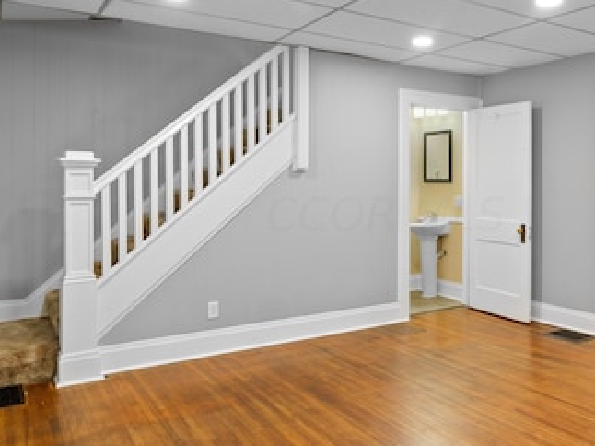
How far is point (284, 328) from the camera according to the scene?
4.97 meters

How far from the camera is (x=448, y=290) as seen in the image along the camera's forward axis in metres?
6.58

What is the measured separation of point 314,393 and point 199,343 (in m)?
1.24

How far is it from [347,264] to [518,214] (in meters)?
1.68

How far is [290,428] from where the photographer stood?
3.22 meters

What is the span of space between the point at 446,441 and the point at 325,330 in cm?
229

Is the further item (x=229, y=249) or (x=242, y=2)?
(x=229, y=249)

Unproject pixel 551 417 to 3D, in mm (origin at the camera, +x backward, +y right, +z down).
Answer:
(-3135, 1430, 1094)

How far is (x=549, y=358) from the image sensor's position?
4.18 metres

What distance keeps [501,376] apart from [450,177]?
3.26 m

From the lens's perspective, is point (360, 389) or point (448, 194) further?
point (448, 194)

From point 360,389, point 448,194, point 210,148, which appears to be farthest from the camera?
point 448,194

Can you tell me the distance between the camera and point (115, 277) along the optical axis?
434cm

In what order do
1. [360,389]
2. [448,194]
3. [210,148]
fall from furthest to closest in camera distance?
1. [448,194]
2. [210,148]
3. [360,389]

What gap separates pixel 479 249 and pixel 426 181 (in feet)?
4.98

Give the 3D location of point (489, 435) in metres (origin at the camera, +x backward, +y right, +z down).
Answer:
(-2.96, 1.00, 1.11)

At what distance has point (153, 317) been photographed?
4489 mm

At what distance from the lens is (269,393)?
3.78 meters

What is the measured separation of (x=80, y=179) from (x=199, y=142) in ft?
2.98

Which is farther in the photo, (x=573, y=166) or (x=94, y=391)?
(x=573, y=166)

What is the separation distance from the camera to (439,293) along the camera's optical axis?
668 cm

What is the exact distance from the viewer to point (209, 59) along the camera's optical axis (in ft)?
17.7

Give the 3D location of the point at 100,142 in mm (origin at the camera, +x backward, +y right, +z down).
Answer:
(-5130, -1589, -666)
